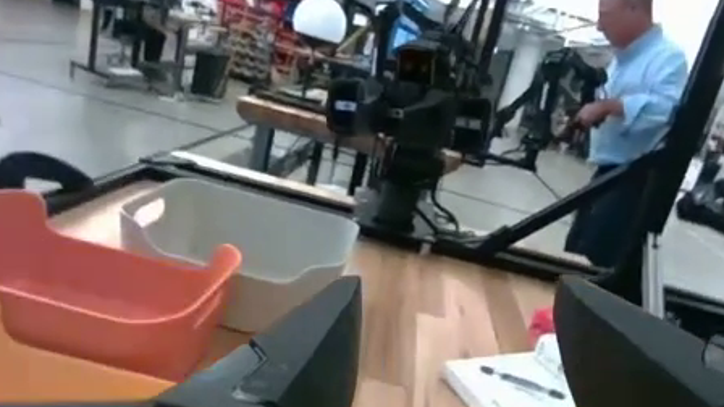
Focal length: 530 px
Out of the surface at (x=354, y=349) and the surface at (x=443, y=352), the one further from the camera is the surface at (x=443, y=352).
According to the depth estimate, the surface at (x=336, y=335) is 3.2 in from the camera.
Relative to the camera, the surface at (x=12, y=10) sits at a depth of 192.0 in.
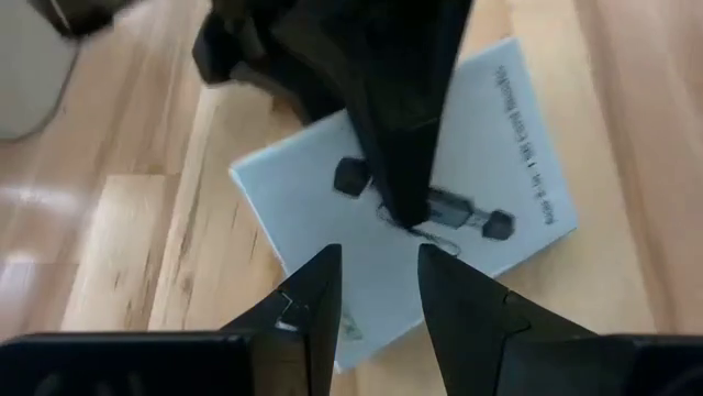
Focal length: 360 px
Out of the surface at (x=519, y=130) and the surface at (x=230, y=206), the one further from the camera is the surface at (x=230, y=206).
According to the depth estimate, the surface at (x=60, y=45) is 8.8 in from the camera.
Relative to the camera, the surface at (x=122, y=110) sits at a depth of 8.2 in.
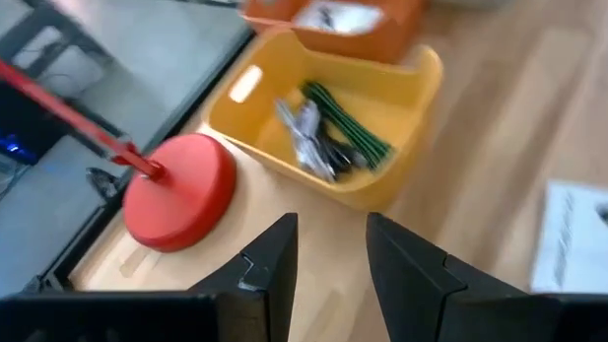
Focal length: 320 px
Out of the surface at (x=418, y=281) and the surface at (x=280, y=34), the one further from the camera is the surface at (x=280, y=34).
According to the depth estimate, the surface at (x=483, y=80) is 12.4 in from the camera.
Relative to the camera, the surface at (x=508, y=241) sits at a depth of 9.3 in.
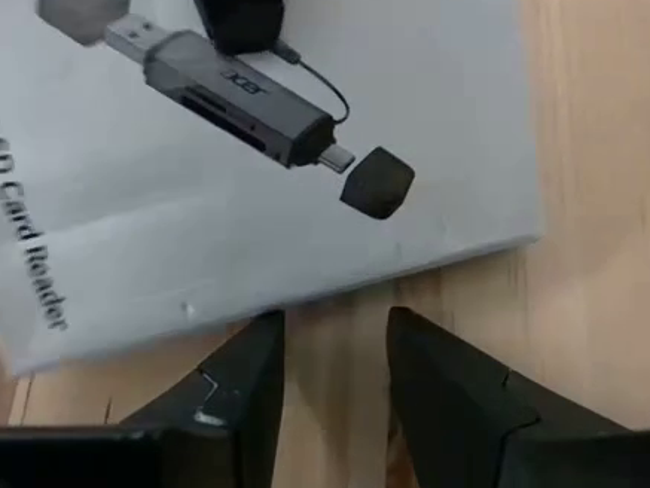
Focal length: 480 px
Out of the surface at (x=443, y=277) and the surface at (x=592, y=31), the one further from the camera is the surface at (x=592, y=31).
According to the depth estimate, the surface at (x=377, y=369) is 4.2 in from the camera.
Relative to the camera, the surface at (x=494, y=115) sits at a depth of 4.1 in.
